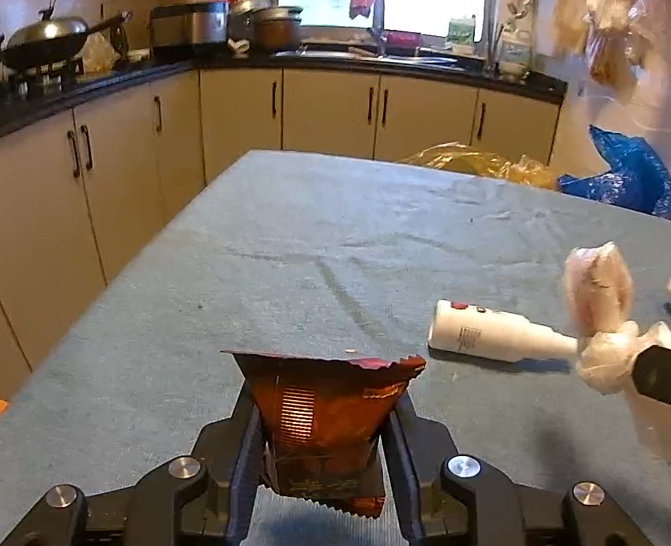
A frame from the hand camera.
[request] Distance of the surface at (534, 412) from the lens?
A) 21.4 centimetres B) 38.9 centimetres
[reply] A
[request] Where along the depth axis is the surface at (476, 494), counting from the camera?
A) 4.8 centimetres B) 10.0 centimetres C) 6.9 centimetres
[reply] C
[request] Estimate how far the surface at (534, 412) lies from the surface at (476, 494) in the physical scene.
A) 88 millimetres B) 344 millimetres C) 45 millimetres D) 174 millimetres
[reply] D
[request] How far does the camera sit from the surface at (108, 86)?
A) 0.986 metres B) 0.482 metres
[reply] A
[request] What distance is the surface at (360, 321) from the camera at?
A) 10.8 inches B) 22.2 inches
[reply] A
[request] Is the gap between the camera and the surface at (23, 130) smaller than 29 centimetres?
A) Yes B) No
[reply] B
